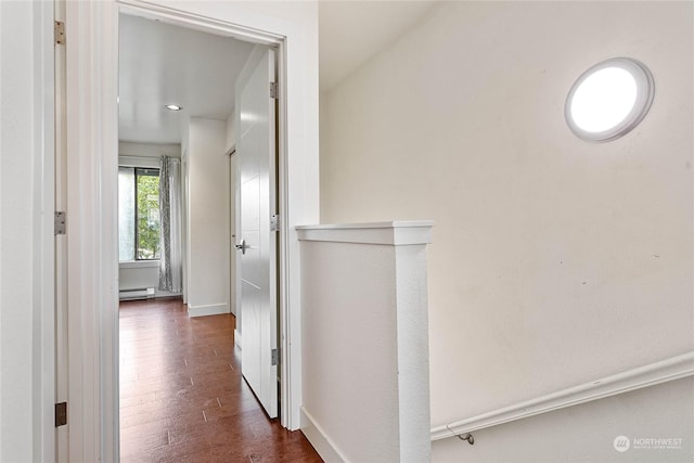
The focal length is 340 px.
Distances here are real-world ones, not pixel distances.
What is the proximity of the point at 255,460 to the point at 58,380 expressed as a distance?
3.01 feet

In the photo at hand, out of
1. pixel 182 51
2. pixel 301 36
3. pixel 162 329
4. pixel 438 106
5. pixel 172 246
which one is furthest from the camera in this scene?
pixel 172 246

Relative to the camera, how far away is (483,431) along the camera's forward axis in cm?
190

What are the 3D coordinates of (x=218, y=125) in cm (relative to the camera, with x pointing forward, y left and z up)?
(453, 172, 142)

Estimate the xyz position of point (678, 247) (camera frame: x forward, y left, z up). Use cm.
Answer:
(123, -120, -6)

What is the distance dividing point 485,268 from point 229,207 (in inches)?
145

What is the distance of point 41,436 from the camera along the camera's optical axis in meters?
1.03

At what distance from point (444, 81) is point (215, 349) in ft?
9.69

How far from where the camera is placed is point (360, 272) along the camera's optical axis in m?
1.37

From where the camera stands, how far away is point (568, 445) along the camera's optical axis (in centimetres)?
151

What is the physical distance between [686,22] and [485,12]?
0.99 metres

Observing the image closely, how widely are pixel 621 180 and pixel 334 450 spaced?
168 centimetres

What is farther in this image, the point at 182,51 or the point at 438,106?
the point at 182,51

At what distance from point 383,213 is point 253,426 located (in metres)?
1.82

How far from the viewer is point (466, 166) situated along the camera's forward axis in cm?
208

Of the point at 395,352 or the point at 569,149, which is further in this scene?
the point at 569,149

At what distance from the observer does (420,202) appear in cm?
246

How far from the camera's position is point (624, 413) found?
4.44 feet

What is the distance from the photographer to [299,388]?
1.86 metres

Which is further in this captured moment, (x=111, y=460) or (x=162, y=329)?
(x=162, y=329)

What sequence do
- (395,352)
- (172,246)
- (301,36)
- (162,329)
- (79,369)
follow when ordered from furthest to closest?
(172,246) > (162,329) > (301,36) > (79,369) > (395,352)

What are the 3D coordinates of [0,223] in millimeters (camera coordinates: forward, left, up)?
(723, 738, 16)

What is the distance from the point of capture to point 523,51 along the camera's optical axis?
175 centimetres
